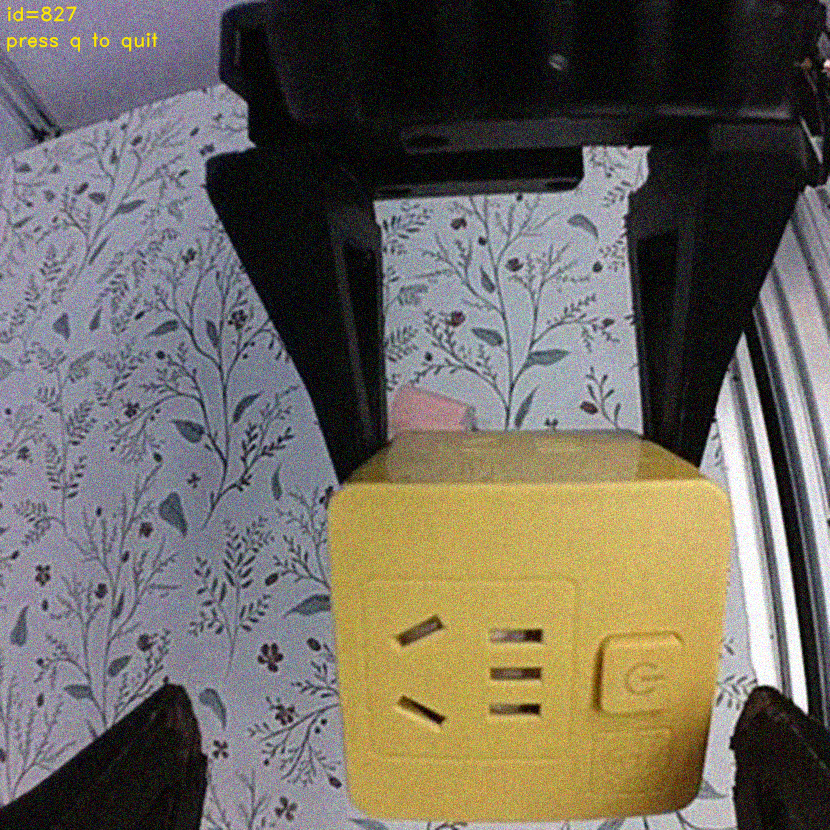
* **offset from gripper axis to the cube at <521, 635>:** 8 millimetres right / 14 millimetres up
